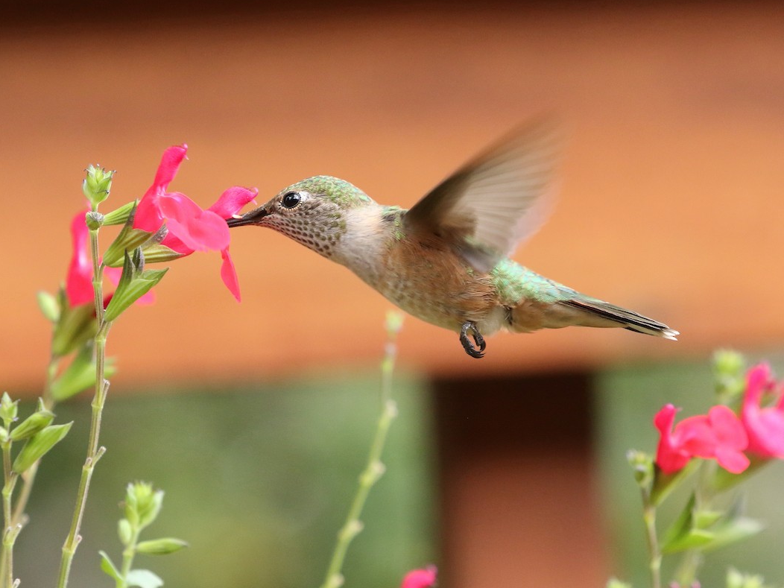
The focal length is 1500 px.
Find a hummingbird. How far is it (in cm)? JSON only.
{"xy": [452, 243], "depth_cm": 28.7}
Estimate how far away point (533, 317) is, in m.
0.30
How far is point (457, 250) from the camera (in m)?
0.29
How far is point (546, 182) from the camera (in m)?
0.27
